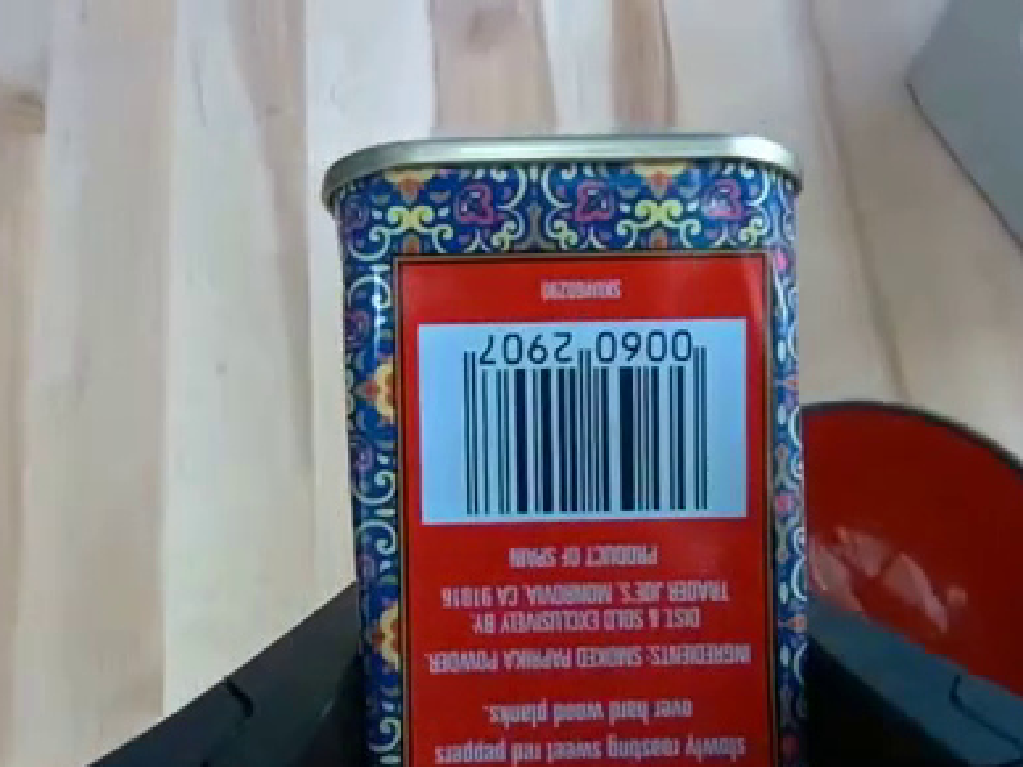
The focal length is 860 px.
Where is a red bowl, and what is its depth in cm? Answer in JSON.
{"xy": [953, 552], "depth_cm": 21.6}
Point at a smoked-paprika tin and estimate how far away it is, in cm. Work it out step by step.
Position in the image: (570, 264)
Opposite edges: (356, 547), (801, 539)
Size in the image = sqrt((801 - 356)^2 + (547 - 539)^2) = 445 px
Actual size ≈ 4.0 cm
Distance = focal length * actual size / size in the image = 860 * 4.0 / 445 = 7.7 cm
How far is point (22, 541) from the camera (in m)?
0.259
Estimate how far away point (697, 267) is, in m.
0.076
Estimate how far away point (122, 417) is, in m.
0.269
